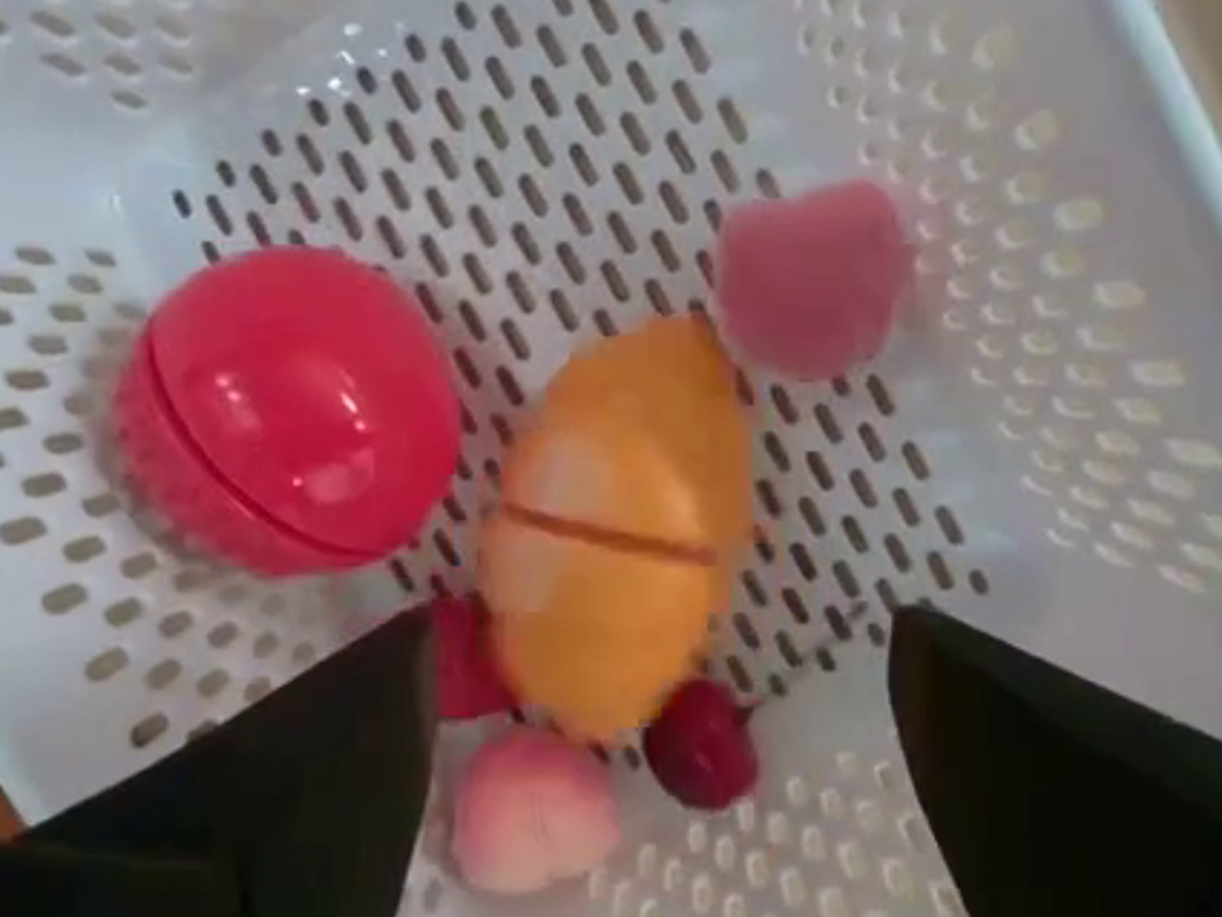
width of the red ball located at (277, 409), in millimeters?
About 50 millimeters.
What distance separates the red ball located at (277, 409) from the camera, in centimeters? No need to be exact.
Close to 13 centimeters.
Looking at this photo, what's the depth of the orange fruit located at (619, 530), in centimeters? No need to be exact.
About 15 centimeters.
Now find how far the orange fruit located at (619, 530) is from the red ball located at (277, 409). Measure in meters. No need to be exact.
roughly 0.05 meters
